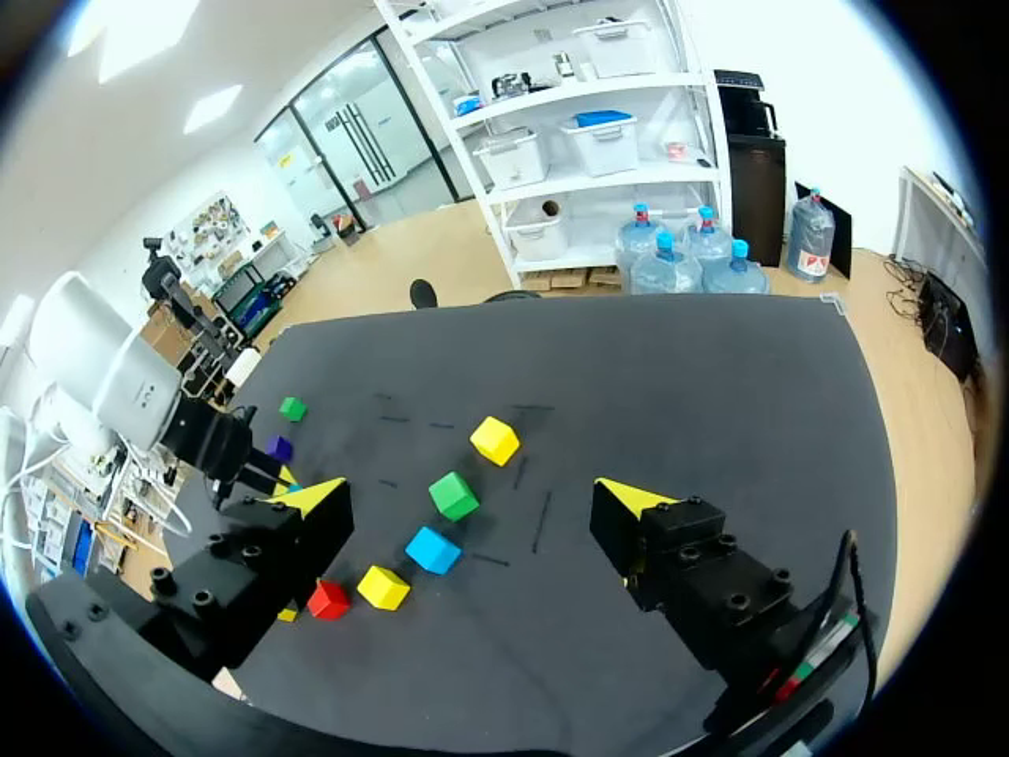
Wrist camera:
From this photo, how wide is the yellow cube near (495, 440) (inches)? Answer: 1.7 inches
Please report the distance between the lens and the yellow cube near (495, 440). I need it in inches. Answer: 11.7 inches
Compute the norm of the vector from the yellow cube near (495, 440) to the blue cube near (429, 548). I need it in inches. Answer: 4.5 inches
Who is nearer to the camera, the green cube near (453, 497) or the small purple cube near (278, 448)? Answer: The green cube
How much is the distance from the green cube near (453, 497) to the small purple cube near (278, 448) (inches)? Answer: 12.5 inches
